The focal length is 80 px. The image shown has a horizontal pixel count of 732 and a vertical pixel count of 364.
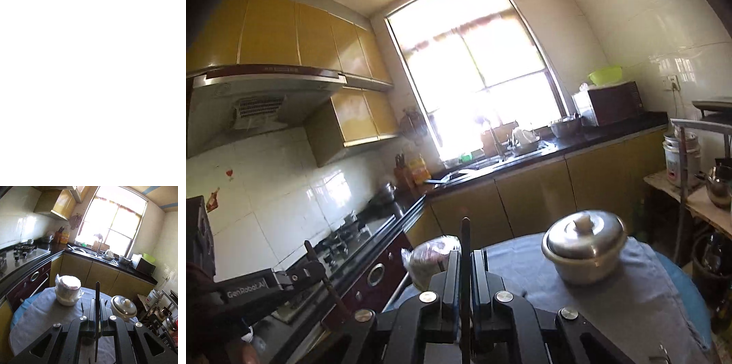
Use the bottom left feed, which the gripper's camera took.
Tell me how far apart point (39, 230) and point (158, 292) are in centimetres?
209.2

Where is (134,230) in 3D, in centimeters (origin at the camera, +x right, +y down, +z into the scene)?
(96.1, -98.3, 143.3)

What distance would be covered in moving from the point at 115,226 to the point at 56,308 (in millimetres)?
1709

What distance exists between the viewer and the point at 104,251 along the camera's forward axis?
141.9 cm

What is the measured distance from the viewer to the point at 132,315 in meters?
0.448

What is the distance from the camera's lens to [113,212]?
1316mm

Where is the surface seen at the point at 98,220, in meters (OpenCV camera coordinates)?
(0.163, -1.090, 1.428)

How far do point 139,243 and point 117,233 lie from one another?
497 mm

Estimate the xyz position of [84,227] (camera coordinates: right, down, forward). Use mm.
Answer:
(-101, -962, 1512)

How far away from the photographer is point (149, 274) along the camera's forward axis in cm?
134.0

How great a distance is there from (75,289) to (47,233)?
4.505ft

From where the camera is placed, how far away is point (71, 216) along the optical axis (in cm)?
134.3

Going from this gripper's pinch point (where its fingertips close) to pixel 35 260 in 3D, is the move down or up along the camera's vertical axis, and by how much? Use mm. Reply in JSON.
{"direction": "up", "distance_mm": 160}

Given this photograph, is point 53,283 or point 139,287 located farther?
point 139,287

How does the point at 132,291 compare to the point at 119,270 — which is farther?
the point at 132,291

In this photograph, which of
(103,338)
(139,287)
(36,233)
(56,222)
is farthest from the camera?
(56,222)

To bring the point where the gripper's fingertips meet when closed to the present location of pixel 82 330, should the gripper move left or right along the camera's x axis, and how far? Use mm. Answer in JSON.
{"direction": "left", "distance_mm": 17}

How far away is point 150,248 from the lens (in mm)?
1468

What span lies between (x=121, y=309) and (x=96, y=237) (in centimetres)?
123.3

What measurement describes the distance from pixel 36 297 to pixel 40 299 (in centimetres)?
3.7

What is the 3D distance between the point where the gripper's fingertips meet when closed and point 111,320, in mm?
58

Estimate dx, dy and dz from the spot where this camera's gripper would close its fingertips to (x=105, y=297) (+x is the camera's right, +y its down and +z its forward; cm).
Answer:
(13.6, 15.8, 59.0)

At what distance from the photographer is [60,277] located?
501 millimetres

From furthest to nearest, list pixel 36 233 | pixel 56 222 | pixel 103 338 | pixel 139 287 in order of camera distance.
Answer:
pixel 56 222, pixel 139 287, pixel 36 233, pixel 103 338

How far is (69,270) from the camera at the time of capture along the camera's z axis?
3.993 feet

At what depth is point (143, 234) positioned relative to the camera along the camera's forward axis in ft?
4.486

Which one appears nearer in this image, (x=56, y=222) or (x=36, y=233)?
(x=36, y=233)
